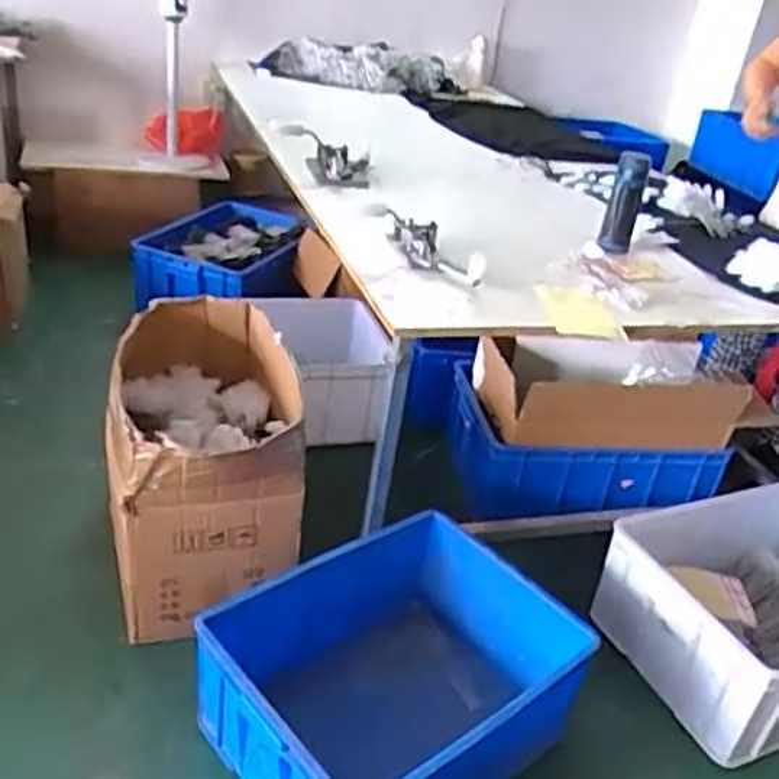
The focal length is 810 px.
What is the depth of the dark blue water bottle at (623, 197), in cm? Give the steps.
Edge pixels: (638, 152), (610, 254)
Actual span ~ 21.9 cm
Span in pixels = sqrt((638 - 610)**2 + (254 - 152)**2) = 106 px
Distance = focal length * actual span / span in pixels = 810 * 21.9 / 106 = 167.3 cm
